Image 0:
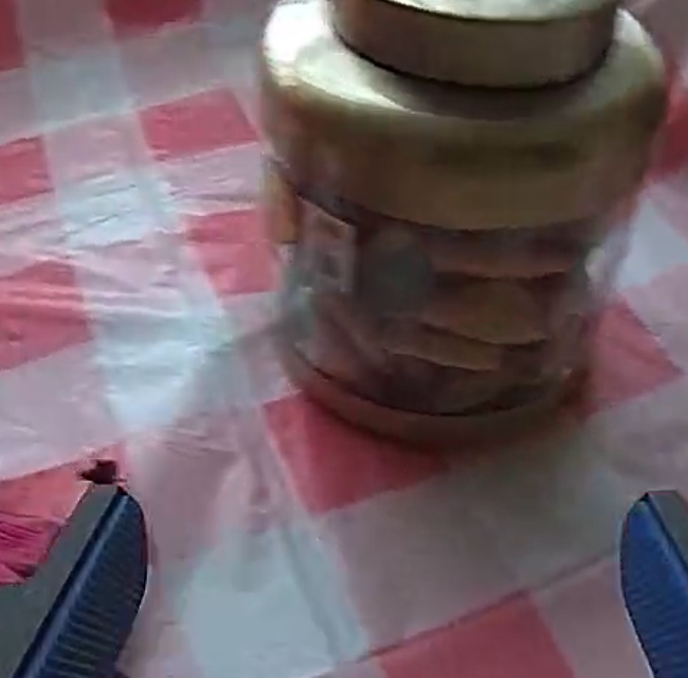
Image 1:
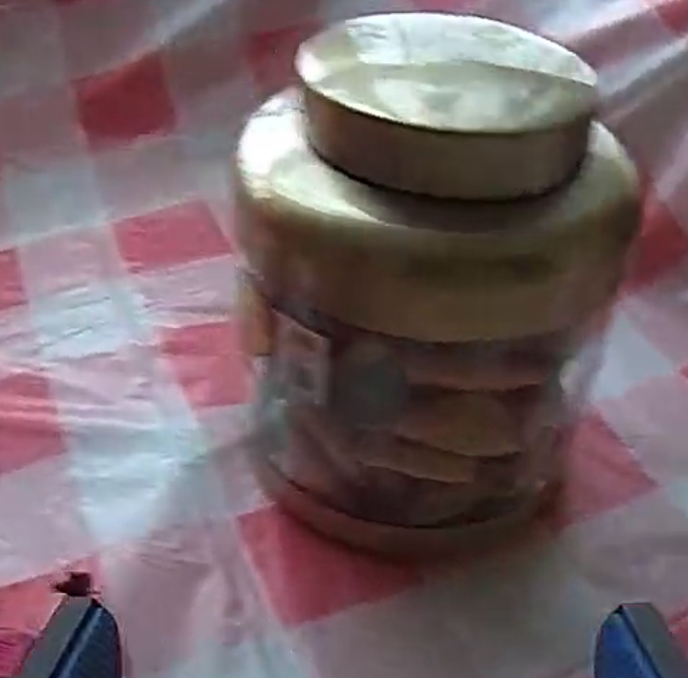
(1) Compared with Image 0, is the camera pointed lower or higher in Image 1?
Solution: higher
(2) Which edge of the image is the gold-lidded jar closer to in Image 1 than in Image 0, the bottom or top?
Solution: bottom
